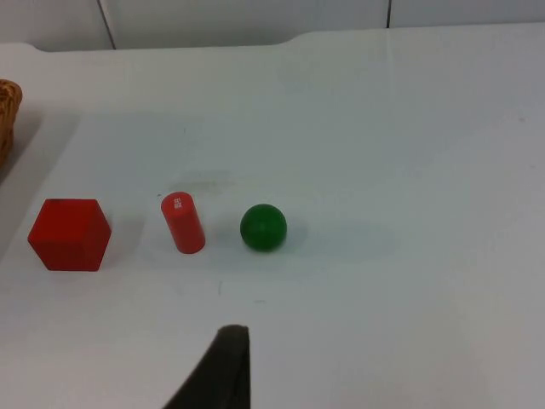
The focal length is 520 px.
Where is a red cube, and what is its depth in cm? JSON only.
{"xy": [71, 234], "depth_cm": 45.6}
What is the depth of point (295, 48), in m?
0.705
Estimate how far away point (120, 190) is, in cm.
55.4
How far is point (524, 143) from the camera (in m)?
0.553
